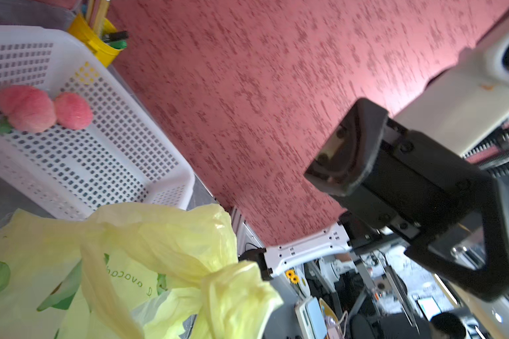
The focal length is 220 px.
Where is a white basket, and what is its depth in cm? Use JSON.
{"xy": [114, 162], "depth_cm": 48.4}
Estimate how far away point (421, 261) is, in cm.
14.1
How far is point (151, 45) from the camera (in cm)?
67.0
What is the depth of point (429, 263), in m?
0.134
